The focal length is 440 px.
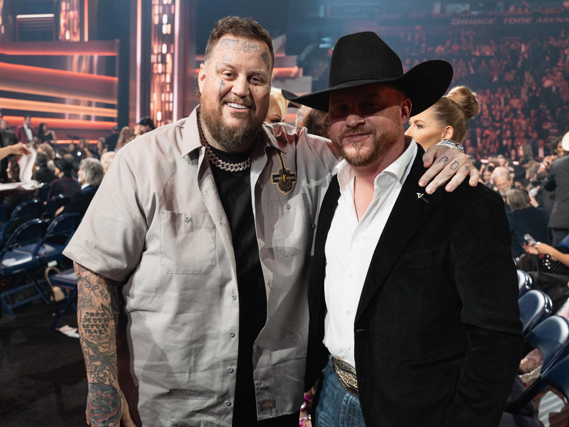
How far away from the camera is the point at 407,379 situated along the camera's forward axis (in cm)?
136

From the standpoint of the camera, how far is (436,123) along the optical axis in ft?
7.57

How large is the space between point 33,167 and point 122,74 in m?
9.30

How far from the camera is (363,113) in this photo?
1.50 m

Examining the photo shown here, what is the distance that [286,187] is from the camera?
1.71 metres

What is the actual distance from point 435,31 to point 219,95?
18.4 meters

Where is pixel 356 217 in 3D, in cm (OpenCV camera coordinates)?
(25, 1, 155)

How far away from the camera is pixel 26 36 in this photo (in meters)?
13.4

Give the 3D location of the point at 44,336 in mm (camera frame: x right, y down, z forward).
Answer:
(-2322, 1189, 4323)

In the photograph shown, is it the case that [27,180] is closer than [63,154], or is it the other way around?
[27,180]

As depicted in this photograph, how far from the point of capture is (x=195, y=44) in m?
16.1

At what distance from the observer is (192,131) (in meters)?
1.61

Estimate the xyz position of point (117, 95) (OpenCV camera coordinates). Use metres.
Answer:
(-5.80, -4.12, 15.47)

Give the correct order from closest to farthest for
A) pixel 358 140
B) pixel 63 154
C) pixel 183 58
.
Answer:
pixel 358 140 → pixel 63 154 → pixel 183 58

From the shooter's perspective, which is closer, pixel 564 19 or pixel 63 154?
pixel 63 154

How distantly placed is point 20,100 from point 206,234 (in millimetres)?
14043

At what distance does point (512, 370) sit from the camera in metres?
1.25

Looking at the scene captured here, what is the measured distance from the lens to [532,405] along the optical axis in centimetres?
234

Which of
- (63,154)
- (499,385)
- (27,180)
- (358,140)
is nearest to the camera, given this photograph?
(499,385)

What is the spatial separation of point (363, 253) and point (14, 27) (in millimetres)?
15383

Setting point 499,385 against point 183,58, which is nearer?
point 499,385

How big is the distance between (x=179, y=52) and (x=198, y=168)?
15367 millimetres

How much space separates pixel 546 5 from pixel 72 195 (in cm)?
1798
